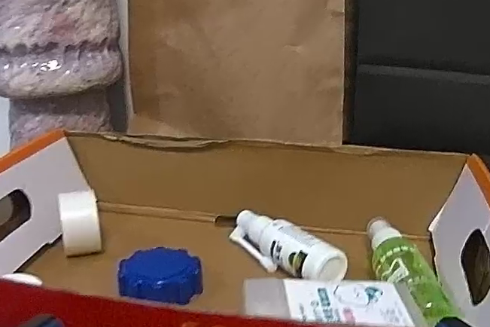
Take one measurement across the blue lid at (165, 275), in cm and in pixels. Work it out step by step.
Physical size ≈ 5.3 cm
Edge pixels: (117, 272), (202, 278)
Size in the image = √((202 − 117)² + (278 − 272)²) = 85 px
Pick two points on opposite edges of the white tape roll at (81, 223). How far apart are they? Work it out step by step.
Physical size ≈ 4.6 cm
Edge pixels: (76, 190), (83, 256)
Size in the image = √((83 − 76)² + (256 − 190)²) = 66 px
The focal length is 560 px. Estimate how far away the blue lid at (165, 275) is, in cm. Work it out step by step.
Distance = focal length × physical size ÷ size in the image = 560 × 5.3 ÷ 85 = 34.9 cm
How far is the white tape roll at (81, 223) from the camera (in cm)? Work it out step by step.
Distance = focal length × physical size ÷ size in the image = 560 × 4.6 ÷ 66 = 39.0 cm
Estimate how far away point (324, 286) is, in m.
0.27
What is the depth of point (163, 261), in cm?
35.1
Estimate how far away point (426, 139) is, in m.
0.42
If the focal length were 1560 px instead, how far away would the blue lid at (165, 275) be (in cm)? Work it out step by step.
Distance = focal length × physical size ÷ size in the image = 1560 × 5.3 ÷ 85 = 97.3 cm
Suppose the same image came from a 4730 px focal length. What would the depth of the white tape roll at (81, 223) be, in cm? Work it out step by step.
Distance = focal length × physical size ÷ size in the image = 4730 × 4.6 ÷ 66 = 329.7 cm
